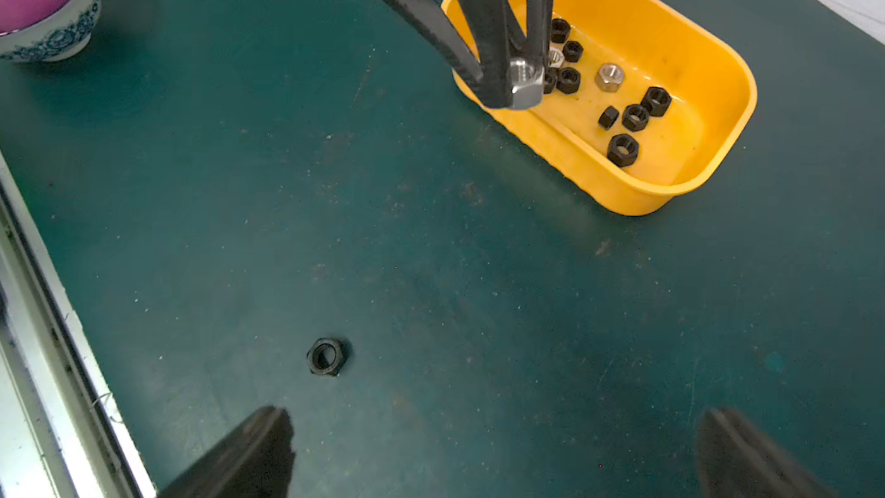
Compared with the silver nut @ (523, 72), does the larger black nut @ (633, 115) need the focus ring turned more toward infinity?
Yes
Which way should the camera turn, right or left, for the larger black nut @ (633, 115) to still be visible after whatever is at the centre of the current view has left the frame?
Right
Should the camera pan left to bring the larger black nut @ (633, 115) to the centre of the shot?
No
